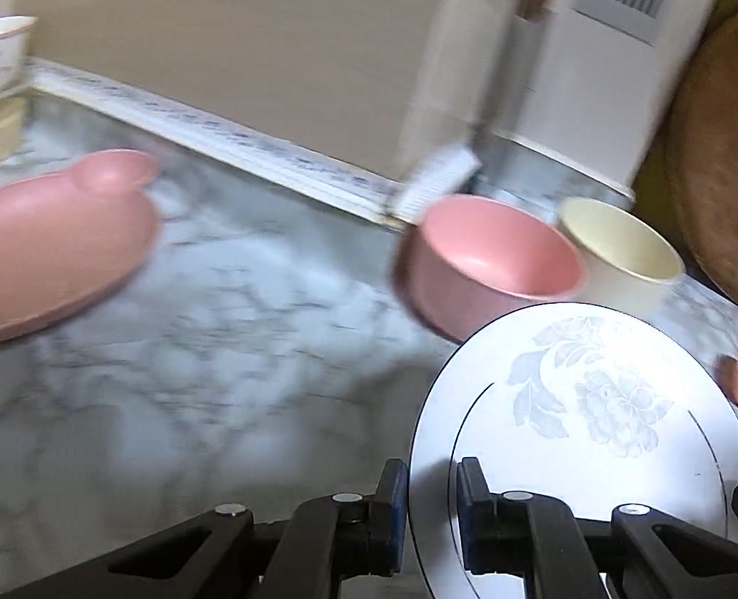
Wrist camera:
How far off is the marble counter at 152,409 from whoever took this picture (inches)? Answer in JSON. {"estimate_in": 10.0}
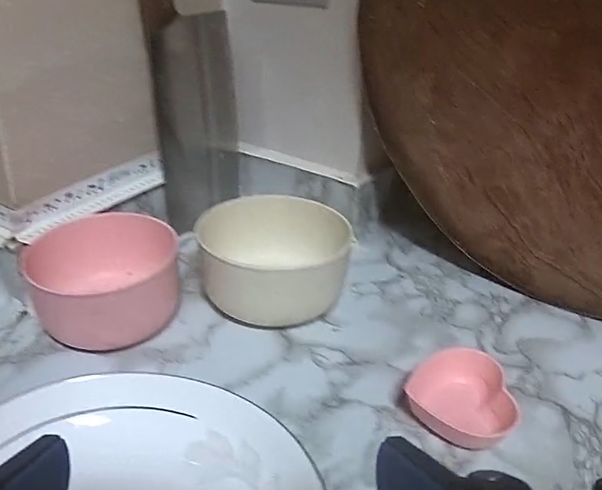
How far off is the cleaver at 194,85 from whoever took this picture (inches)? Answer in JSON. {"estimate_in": 19.4}
